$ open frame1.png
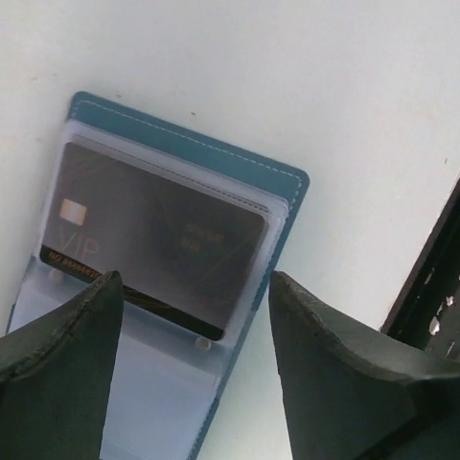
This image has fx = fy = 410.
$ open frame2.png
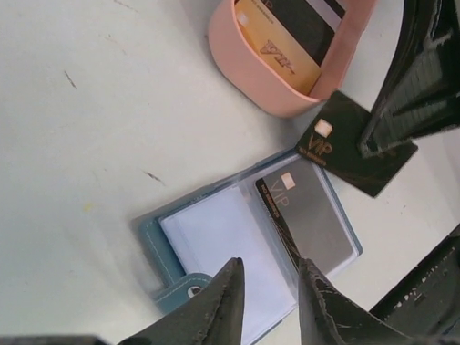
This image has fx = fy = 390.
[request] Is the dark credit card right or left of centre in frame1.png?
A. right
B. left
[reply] B
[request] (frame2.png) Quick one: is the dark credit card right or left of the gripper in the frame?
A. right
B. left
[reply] A
